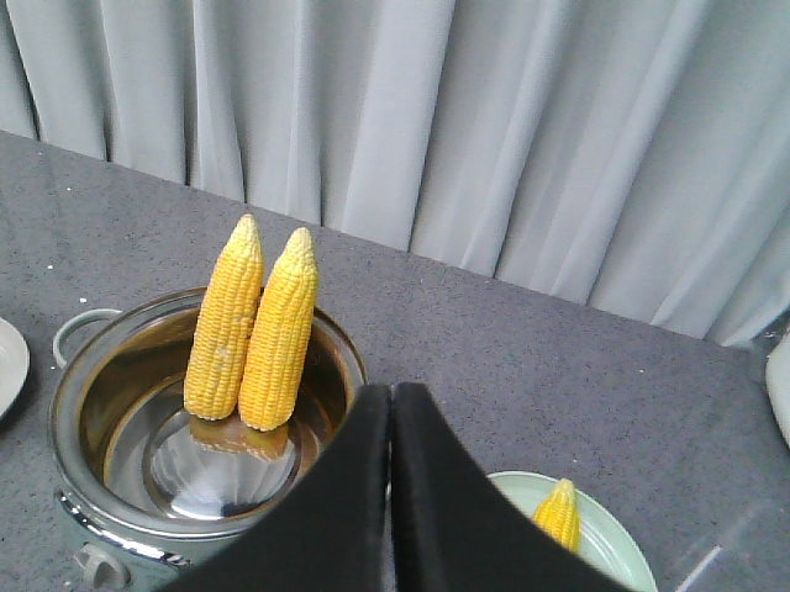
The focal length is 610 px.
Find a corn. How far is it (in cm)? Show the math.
Location: (228, 307)
Opposite edges: (204, 418), (249, 215)
Span in pixels = sqrt((249 - 204)^2 + (418 - 215)^2) = 208 px
Physical span: about 17.9 cm
Distance = focal length * physical span / span in pixels = 610 * 17.9 / 208 = 52.5 cm
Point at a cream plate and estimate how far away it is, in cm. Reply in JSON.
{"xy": [607, 548], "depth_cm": 53.4}
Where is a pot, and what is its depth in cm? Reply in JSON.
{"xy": [166, 484], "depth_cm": 50.2}
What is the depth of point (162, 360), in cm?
54.8
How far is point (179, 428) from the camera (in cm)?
54.1
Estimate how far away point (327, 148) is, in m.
0.790
